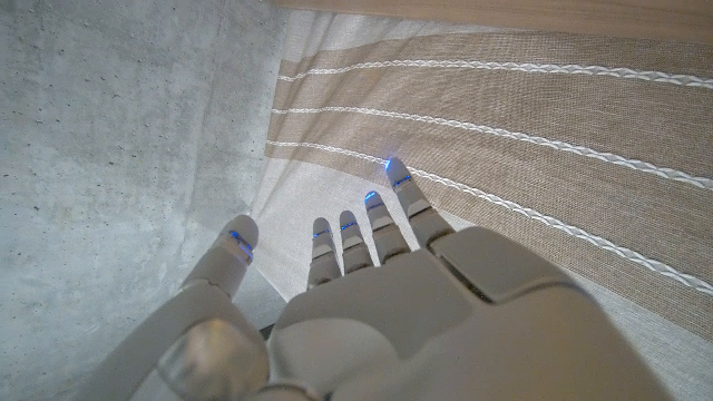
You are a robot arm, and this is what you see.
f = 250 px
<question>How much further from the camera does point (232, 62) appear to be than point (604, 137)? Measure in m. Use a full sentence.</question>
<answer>Along the optical axis, point (232, 62) lies beyond point (604, 137) by 0.476 metres.</answer>
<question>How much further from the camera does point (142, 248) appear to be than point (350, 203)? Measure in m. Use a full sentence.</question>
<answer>Along the optical axis, point (142, 248) lies beyond point (350, 203) by 0.197 metres.</answer>
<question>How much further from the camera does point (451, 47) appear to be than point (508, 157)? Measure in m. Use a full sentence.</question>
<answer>Along the optical axis, point (451, 47) lies beyond point (508, 157) by 0.072 metres.</answer>
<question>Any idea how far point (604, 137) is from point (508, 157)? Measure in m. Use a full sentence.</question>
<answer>The 3D distance between point (604, 137) and point (508, 157) comes to 0.118 metres.</answer>
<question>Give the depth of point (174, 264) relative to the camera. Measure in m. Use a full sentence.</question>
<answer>In this image, the depth of point (174, 264) is roughly 0.986 metres.</answer>
